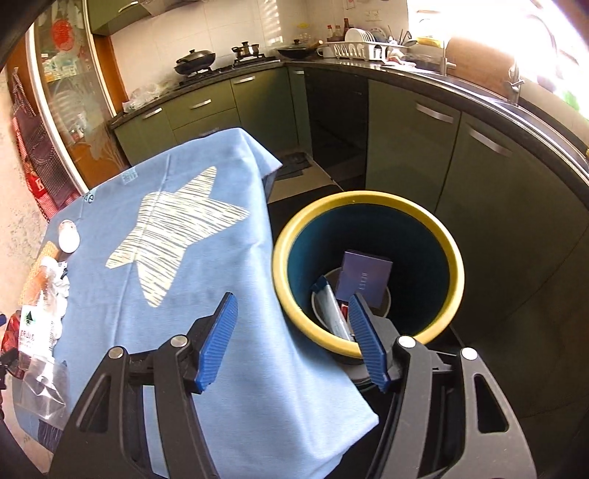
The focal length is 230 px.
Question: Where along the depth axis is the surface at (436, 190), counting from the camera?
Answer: approximately 581 mm

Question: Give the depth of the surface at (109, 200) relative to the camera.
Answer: approximately 351 mm

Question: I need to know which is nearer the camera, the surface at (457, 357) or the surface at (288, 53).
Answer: the surface at (457, 357)

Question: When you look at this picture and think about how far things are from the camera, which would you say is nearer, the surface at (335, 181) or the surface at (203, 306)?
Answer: the surface at (203, 306)

